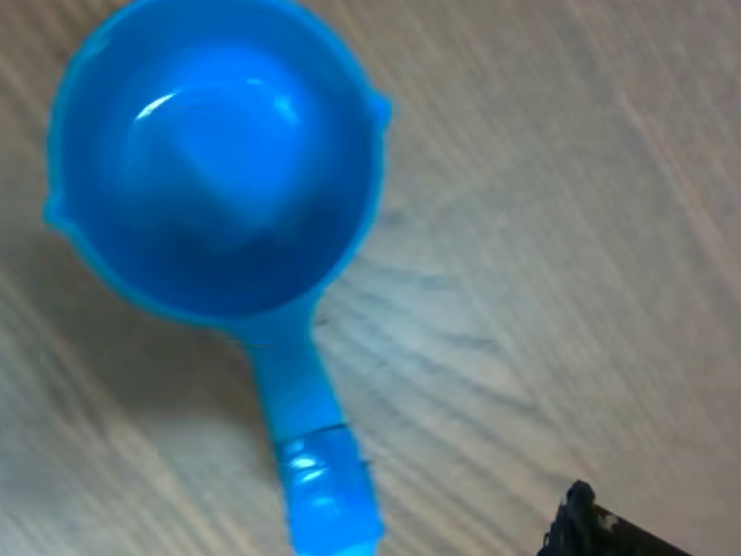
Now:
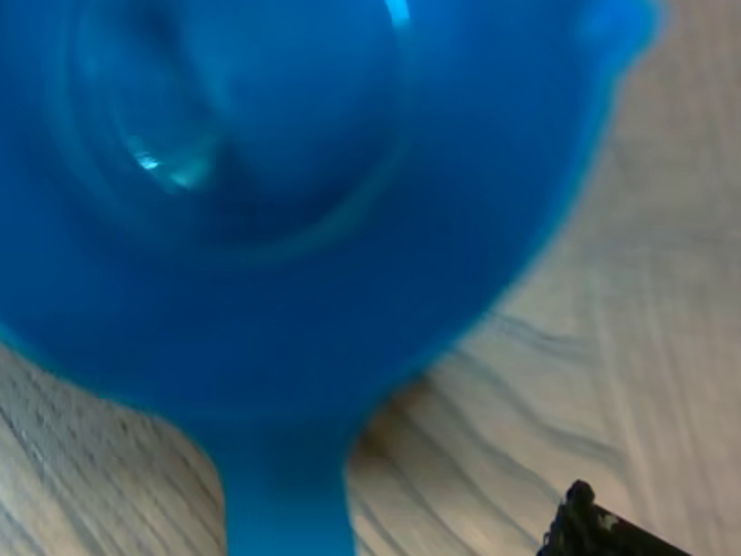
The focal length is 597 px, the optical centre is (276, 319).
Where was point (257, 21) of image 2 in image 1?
[219, 139]
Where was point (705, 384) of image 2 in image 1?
[528, 288]
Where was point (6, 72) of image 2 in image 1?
[98, 190]
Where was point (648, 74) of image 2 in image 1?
[434, 123]
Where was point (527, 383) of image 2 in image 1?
[421, 309]
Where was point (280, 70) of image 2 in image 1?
[237, 161]
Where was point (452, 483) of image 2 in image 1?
[395, 383]
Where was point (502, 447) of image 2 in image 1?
[418, 352]
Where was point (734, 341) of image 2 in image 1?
[536, 258]
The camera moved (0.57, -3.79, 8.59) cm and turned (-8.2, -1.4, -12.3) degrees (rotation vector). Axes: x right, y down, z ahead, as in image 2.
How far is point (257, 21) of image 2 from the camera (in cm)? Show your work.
Match in image 1: (219, 139)
Lens distortion: small
Without the rotation = (219, 139) rotated by (8.2, 1.4, 12.3) degrees = (282, 35)
Parallax in x = 282 − 257 = 25 px
Pixels from centre = 282 − 276 = 6 px
Depth = (focal length × move right − pixels from centre × move ahead) ÷ parallax = (597 × 0.57 − 6 × 8.59) ÷ 25 = (340.29 − 51.54) ÷ 25 = 288.75 ÷ 25 = 11.6 cm
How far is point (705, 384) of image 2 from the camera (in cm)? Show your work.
Match in image 1: (528, 288)
Lens distortion: small
Without the rotation = (528, 288) rotated by (8.2, 1.4, 12.3) degrees = (558, 259)
Parallax in x = 558 − 705 = -147 px
Pixels from centre = 558 − 276 = 282 px
Depth = (focal length × move right − pixels from centre × move ahead) ÷ parallax = (597 × 0.57 − 282 × 8.59) ÷ (-147) = (340.29 − 2422.38) ÷ (-147) = -2082.09 ÷ (-147) = 14.2 cm
